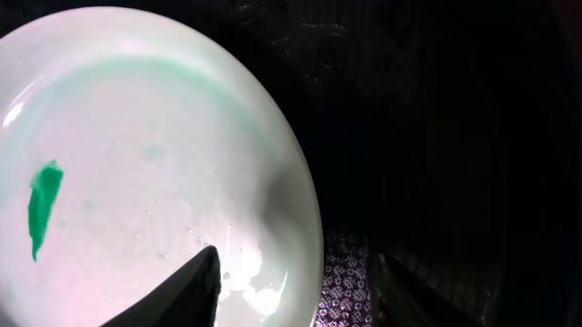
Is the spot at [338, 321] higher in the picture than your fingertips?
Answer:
No.
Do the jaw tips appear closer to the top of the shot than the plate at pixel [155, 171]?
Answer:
No.
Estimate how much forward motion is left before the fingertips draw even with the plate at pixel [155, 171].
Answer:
Approximately 37mm.
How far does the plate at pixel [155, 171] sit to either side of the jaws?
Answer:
From here, 55mm left.
